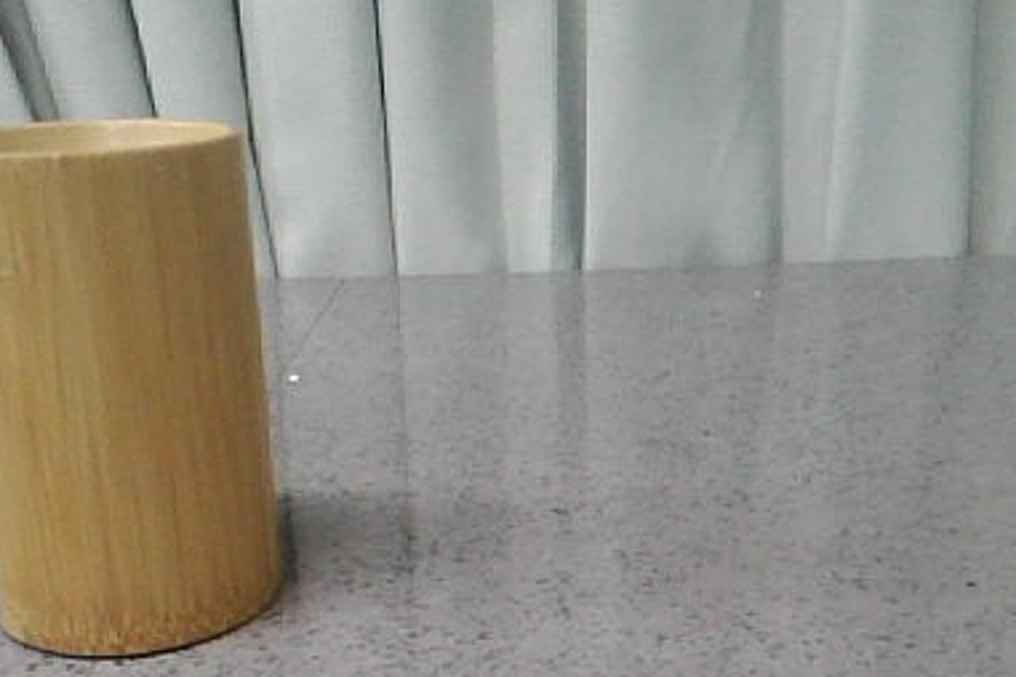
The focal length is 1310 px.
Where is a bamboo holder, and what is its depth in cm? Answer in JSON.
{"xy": [92, 241], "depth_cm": 30.9}
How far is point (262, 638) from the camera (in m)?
0.357
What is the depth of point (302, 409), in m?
0.548
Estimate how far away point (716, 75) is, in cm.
71.1
